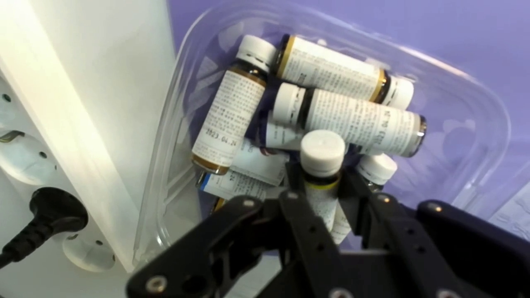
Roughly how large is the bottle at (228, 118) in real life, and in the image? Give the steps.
Actual span ≈ 7.6 cm
Opposite edges: (206, 171), (262, 40)
Apparent span = sqrt((262 - 206)^2 + (171 - 40)^2) = 142 px
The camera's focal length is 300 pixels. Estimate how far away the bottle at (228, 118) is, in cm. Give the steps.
Depth = focal length * actual span / apparent span = 300 * 7.6 / 142 = 16.1 cm
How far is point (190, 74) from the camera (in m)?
0.193
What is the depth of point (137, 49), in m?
0.190
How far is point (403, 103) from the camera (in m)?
0.158
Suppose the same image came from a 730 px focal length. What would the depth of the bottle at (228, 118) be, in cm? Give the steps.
Depth = focal length * actual span / apparent span = 730 * 7.6 / 142 = 39.1 cm
